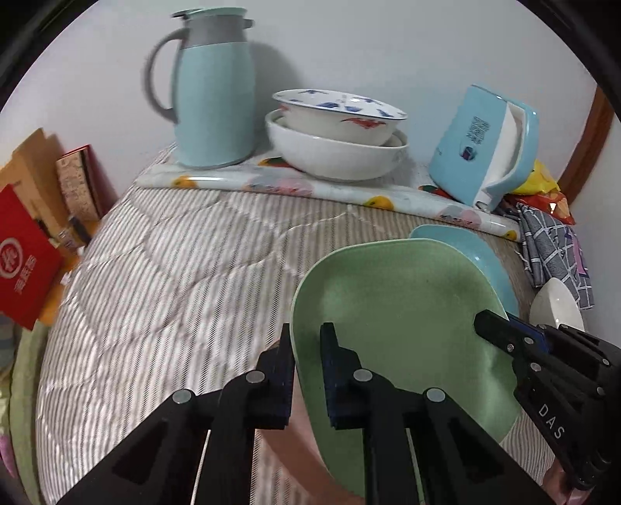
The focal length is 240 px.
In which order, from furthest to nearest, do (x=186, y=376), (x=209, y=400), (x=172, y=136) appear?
(x=172, y=136) → (x=186, y=376) → (x=209, y=400)

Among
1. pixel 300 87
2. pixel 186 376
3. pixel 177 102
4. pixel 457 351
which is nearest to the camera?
pixel 457 351

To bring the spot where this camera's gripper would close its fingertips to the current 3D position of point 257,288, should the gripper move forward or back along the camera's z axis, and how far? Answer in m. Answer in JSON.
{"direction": "forward", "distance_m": 0.078}

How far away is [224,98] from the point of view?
9.11 inches

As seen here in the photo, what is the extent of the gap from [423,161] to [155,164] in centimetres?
49.4

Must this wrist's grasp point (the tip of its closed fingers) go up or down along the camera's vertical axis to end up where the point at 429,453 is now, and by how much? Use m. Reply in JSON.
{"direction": "down", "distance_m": 0.021}

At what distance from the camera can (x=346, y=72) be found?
292 mm

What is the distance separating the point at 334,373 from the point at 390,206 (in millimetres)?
244

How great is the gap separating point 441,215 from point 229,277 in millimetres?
272

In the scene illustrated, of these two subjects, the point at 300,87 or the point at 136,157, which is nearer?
the point at 300,87

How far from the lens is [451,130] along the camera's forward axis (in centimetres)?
28.1

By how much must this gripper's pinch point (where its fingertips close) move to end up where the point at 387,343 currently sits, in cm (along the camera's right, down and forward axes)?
(5.2, 1.2, 1.2)

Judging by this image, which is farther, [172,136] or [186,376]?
[172,136]

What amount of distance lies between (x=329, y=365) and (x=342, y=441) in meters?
0.05

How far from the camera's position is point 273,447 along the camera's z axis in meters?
0.13

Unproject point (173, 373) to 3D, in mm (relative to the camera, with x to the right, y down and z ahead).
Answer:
(-106, 82, 155)

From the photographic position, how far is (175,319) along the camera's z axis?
0.597ft

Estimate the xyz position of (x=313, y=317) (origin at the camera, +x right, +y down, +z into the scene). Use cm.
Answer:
(0.4, 2.6, 13.3)

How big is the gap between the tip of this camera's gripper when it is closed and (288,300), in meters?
0.08

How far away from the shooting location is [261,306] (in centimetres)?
19.9

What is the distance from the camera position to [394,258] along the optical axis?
0.15m

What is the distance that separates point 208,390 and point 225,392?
0.11 m

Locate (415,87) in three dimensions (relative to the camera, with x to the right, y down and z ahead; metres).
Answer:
(0.192, -0.322, 0.297)

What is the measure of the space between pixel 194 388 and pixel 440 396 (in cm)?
16.5

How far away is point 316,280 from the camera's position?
13.9 cm

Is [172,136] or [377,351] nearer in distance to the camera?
[377,351]

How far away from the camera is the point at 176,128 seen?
0.25 meters
